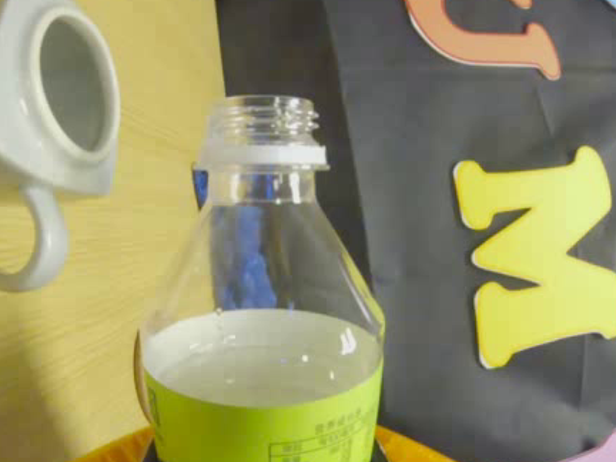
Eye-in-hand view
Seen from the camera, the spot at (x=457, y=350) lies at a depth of 677 mm.
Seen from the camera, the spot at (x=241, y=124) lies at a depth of 102 mm.
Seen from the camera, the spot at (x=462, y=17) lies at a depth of 747 mm.
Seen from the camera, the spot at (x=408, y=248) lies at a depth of 700 mm.
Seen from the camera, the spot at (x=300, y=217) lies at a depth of 105 mm.
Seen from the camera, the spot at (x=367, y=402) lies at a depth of 98 mm.
